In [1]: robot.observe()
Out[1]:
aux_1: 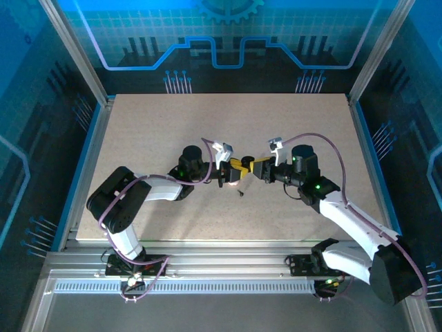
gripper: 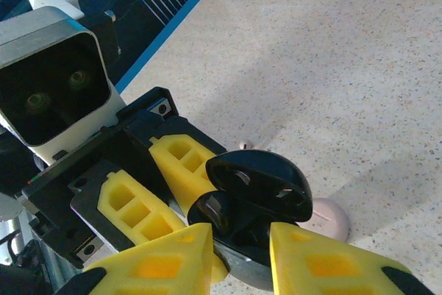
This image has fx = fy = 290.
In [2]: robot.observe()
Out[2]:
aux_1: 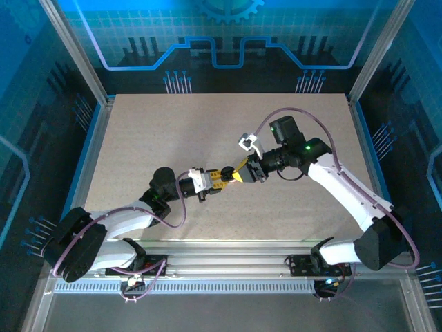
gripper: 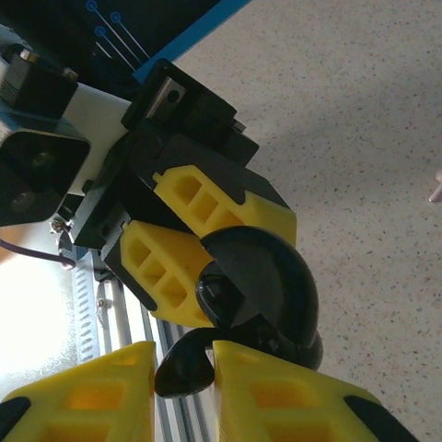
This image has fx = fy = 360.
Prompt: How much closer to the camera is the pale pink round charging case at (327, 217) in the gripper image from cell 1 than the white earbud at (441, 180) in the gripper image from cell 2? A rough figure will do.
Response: 0.04 metres.

